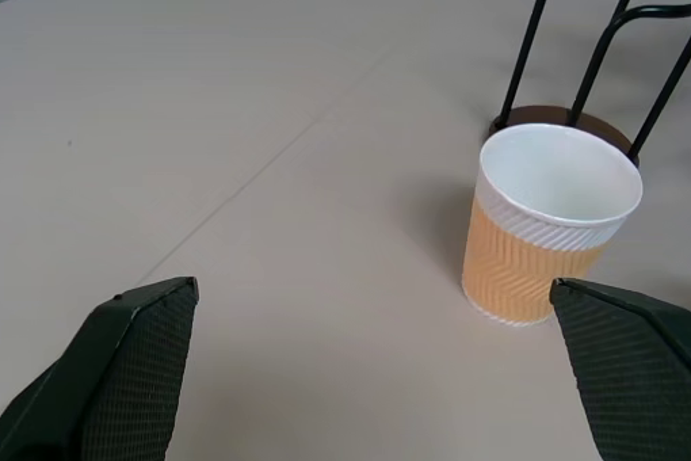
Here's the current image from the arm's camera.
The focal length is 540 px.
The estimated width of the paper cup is 67 mm.
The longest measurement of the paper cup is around 103 mm.
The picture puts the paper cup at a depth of 279 mm.
